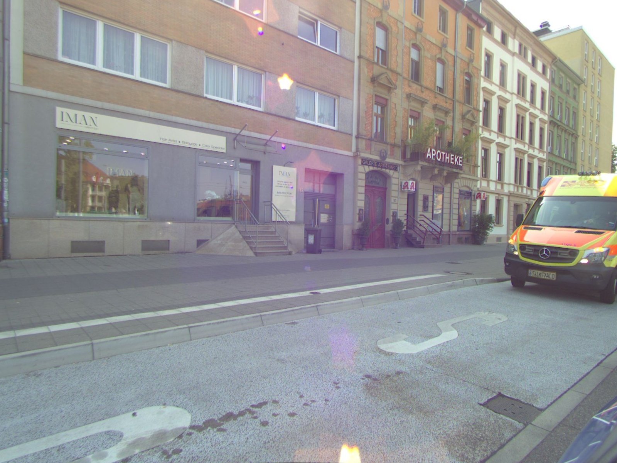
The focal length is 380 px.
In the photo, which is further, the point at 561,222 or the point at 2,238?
the point at 2,238

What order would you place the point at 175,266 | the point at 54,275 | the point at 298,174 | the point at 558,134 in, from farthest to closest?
the point at 558,134 > the point at 298,174 > the point at 175,266 > the point at 54,275

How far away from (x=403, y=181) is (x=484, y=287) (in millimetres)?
13469

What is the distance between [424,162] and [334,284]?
50.7ft

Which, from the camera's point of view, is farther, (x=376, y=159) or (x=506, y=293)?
(x=376, y=159)

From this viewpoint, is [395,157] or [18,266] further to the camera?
[395,157]

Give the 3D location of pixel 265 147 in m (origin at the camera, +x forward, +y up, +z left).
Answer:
(15.52, 3.28, 1.78)

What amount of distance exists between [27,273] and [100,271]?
141 cm

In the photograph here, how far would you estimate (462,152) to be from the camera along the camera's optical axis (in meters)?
23.6

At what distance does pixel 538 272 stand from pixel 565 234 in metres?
0.93

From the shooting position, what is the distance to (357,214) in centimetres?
1887

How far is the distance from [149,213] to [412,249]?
40.6 feet

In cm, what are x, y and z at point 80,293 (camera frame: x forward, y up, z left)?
(639, -100, 388)

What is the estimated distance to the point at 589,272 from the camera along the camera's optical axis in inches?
293

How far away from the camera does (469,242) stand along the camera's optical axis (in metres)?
26.3

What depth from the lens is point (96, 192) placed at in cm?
1586

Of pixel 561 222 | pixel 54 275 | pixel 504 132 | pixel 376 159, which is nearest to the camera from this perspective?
pixel 54 275

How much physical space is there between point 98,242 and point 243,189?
9169 millimetres

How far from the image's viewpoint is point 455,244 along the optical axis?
24568 millimetres

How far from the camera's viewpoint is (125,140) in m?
11.8

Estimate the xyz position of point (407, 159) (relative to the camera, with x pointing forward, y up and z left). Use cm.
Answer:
(2134, 384, -545)

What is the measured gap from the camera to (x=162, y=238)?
12653 mm

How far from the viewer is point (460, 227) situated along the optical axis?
84.2 ft
